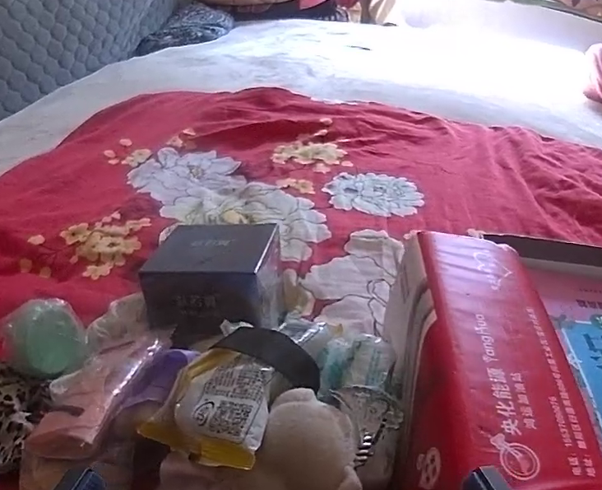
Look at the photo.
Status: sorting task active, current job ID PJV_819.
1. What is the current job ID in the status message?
The current job ID is PJV_819.
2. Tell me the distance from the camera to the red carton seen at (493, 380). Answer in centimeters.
18.9 centimeters
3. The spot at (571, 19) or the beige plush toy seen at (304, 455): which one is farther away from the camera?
the spot at (571, 19)
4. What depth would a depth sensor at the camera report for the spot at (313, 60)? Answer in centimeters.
114.9 centimeters
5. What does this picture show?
A bed with a red floral cloth spread over it and an assortment of small items, packets and boxes gathered at the near edge.
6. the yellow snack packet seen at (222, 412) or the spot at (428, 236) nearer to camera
the yellow snack packet seen at (222, 412)
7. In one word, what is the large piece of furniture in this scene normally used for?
Sleeping
